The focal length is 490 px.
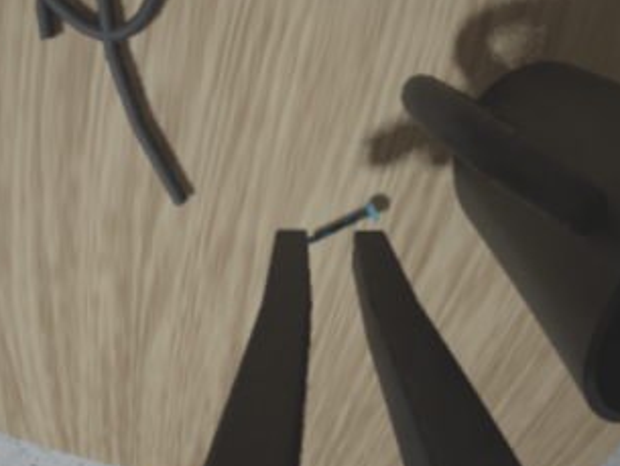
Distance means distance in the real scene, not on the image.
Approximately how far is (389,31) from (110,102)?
0.087 meters

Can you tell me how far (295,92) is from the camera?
0.459 feet

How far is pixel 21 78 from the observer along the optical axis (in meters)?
0.131

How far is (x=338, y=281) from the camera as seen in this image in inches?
6.82

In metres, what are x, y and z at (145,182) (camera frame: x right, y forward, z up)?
(-0.053, 0.151, 0.016)

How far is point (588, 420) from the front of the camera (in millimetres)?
231

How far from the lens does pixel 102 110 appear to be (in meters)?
0.139

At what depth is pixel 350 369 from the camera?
0.640 ft

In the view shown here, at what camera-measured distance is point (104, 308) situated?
0.175 meters

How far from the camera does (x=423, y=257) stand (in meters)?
0.170

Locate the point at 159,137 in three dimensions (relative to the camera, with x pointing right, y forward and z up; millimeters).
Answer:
(-47, 144, 30)
